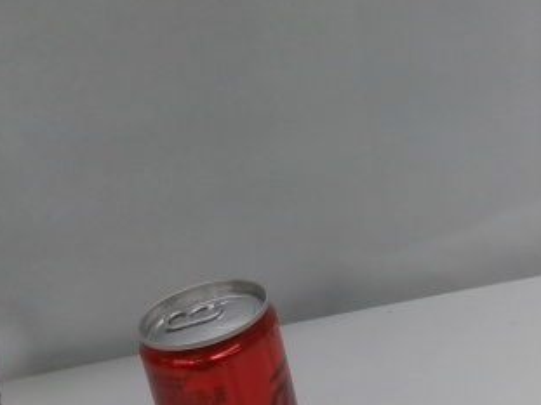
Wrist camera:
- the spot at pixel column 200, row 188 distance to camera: 605 millimetres
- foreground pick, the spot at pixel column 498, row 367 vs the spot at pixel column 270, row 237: the spot at pixel column 498, row 367
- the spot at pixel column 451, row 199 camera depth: 618 millimetres
